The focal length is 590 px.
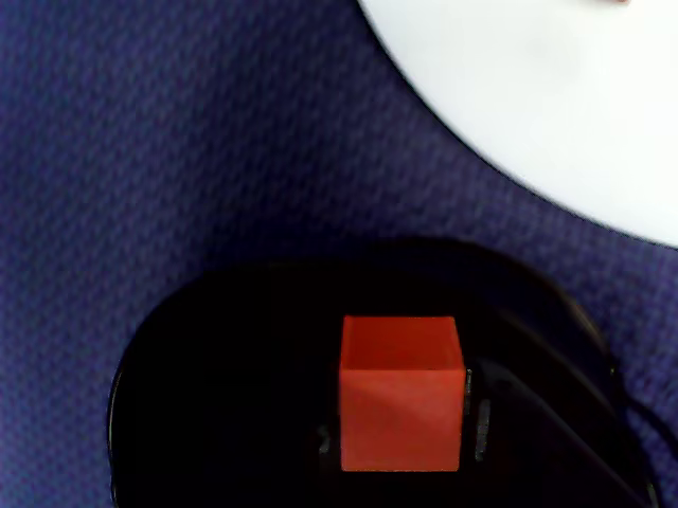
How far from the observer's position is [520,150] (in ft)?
0.637

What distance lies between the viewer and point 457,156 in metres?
0.213
